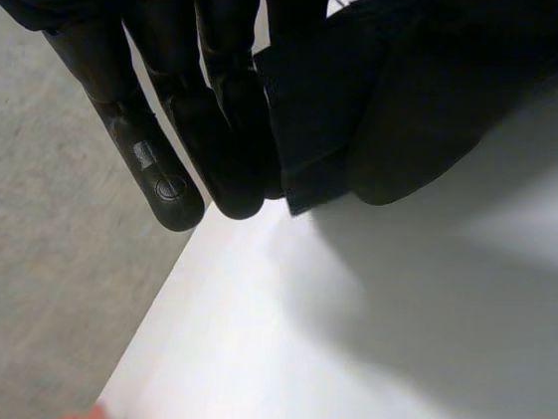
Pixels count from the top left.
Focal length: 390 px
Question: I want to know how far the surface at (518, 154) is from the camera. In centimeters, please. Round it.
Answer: The distance from the camera to the surface at (518, 154) is 19 cm.

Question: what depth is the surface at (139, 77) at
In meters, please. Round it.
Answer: The camera is separated from the surface at (139, 77) by 0.55 m.

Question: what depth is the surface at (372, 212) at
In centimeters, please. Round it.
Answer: The surface at (372, 212) lies at roughly 25 cm from the camera.

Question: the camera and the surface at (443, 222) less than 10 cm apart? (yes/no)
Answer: no

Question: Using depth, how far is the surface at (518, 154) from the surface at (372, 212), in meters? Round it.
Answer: A straight line from the surface at (518, 154) to the surface at (372, 212) would be 0.09 m long.

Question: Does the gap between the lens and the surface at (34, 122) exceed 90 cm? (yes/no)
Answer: no

